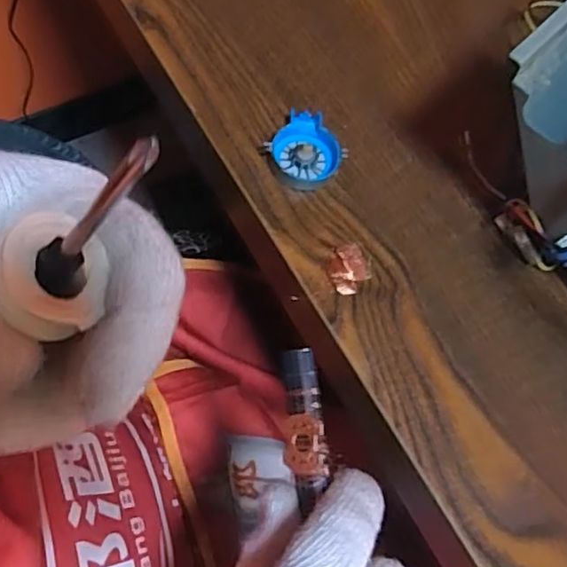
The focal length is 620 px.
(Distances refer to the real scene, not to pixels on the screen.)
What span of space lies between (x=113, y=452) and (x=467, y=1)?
37.1 cm

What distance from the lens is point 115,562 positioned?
29.6cm

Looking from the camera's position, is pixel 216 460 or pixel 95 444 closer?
pixel 95 444

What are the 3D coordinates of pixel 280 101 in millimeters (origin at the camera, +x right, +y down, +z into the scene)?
(-2, -111, 374)

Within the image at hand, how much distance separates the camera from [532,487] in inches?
12.39

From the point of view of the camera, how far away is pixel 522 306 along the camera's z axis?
0.35 m

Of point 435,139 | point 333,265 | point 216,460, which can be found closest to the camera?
point 333,265

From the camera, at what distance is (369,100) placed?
38.4 centimetres

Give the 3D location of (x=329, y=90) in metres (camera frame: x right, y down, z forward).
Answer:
(0.028, -0.120, 0.384)

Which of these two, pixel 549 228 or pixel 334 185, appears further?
pixel 334 185

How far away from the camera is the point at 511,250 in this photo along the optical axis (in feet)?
1.18

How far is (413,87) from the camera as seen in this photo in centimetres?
39.4

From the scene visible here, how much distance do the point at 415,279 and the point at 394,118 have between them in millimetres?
106

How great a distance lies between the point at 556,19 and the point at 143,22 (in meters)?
0.24

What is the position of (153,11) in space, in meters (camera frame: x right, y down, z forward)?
(-0.083, -0.175, 0.383)

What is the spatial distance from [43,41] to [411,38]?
16.69 inches

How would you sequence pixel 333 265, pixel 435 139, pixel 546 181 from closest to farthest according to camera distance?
1. pixel 546 181
2. pixel 333 265
3. pixel 435 139

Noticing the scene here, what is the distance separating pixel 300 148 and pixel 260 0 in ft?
0.39

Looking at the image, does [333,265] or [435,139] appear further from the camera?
[435,139]

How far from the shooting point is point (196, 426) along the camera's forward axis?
1.453 ft

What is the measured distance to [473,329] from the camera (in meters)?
0.34

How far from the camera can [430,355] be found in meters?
0.33

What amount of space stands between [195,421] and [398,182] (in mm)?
218
